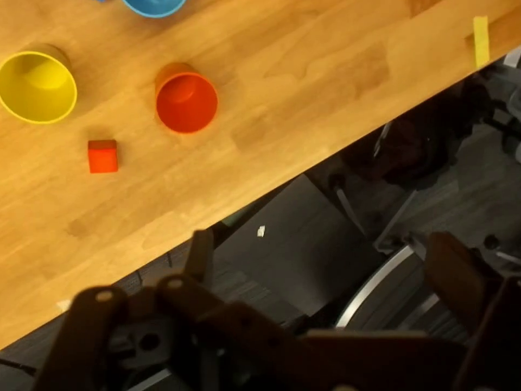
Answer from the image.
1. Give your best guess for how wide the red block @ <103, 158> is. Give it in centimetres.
Best guess: 3.8 centimetres.
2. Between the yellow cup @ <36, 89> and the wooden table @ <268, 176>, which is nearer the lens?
The yellow cup, it seems.
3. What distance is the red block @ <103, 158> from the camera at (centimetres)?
Depth: 53.9 centimetres.
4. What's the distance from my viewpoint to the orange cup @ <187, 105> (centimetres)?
I'd estimate 54.7 centimetres.
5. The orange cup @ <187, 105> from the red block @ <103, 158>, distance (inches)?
I get 5.3 inches.
